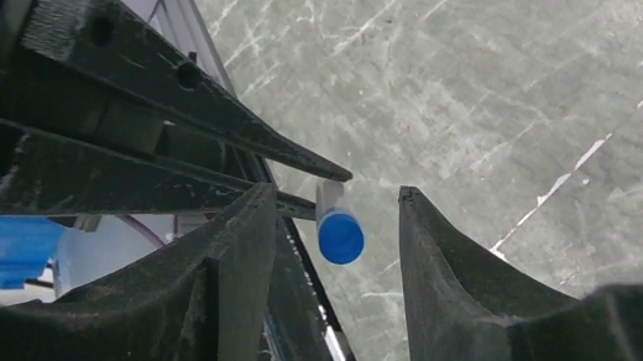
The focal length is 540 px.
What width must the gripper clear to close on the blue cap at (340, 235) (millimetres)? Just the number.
13
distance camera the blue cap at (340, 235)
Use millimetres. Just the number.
150
